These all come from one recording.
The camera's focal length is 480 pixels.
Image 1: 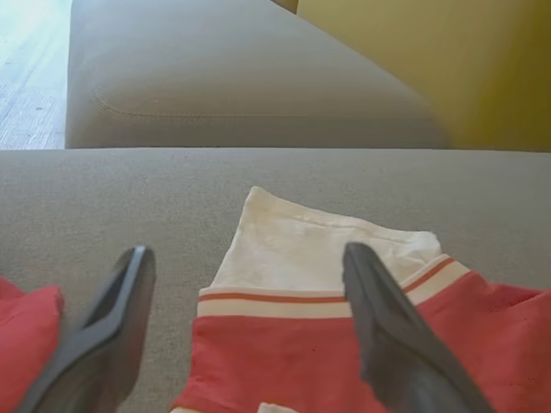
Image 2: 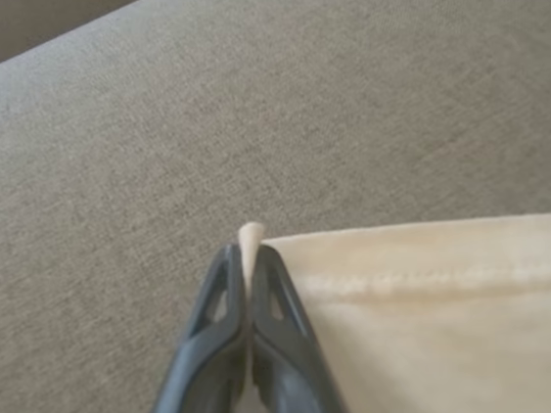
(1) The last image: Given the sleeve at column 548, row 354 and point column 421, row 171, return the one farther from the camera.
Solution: Point column 421, row 171.
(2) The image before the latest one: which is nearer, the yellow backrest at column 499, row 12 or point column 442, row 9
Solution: The yellow backrest at column 499, row 12.
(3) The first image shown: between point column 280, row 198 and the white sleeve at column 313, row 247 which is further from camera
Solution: Point column 280, row 198.
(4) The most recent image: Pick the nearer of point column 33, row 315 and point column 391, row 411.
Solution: Point column 391, row 411.
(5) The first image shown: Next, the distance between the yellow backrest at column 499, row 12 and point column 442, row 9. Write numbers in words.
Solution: Six inches.
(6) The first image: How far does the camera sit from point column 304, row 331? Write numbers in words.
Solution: Ten inches.
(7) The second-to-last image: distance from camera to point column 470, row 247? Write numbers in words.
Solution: Fourteen inches.
